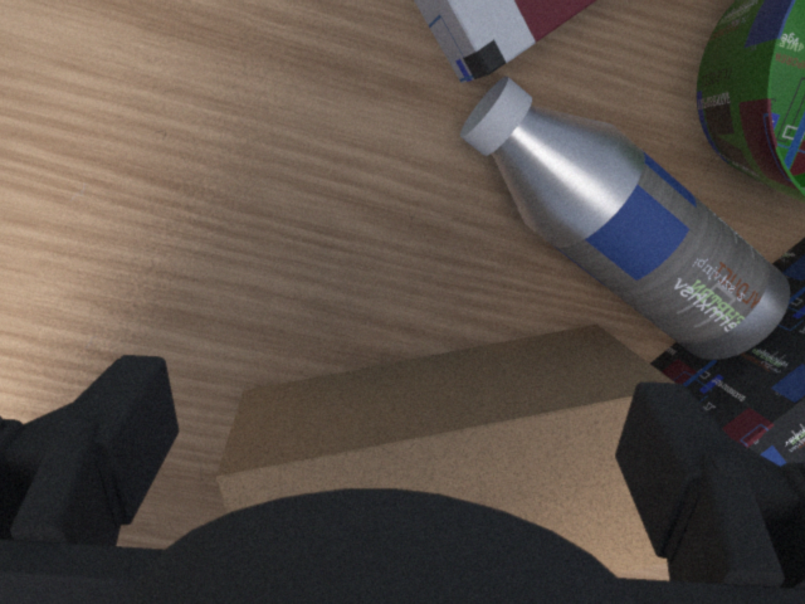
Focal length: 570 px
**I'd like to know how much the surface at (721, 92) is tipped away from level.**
78 degrees

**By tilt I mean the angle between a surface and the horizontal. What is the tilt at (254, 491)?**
0 degrees

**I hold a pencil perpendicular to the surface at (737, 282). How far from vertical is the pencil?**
13 degrees

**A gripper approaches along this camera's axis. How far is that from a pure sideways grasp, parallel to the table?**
71 degrees

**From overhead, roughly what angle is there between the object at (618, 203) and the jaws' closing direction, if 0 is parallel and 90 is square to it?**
34 degrees

